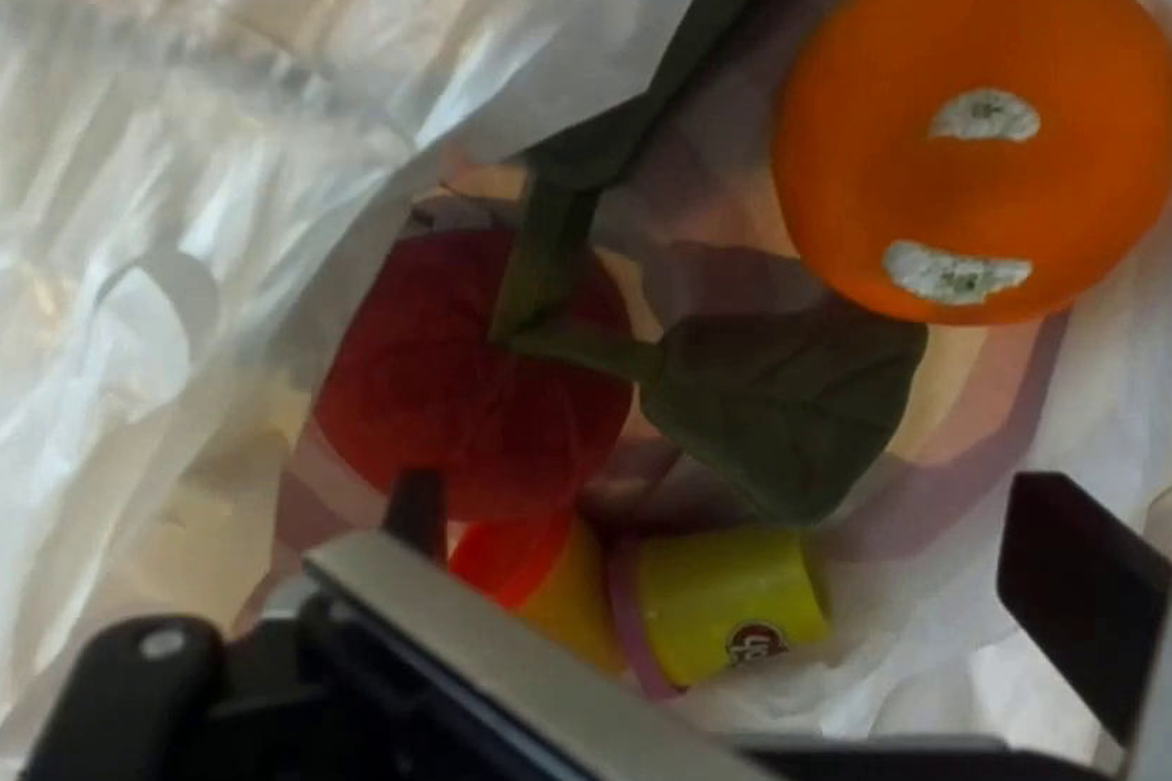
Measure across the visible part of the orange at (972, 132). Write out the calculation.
Physical size ≈ 7.1 cm
Edges: (838, 8), (1114, 264)
Size in the image = √((1114 − 838)² + (264 − 8)²) = 376 px
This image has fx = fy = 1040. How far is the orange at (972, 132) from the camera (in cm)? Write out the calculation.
Depth = focal length × physical size / size in the image = 1040 × 7.1 / 376 = 19.6 cm
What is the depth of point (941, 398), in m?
0.28
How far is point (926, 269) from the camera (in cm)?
19.9
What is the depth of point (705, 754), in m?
0.08
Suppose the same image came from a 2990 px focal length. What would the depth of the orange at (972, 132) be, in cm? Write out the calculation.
Depth = focal length × physical size / size in the image = 2990 × 7.1 / 376 = 56.5 cm
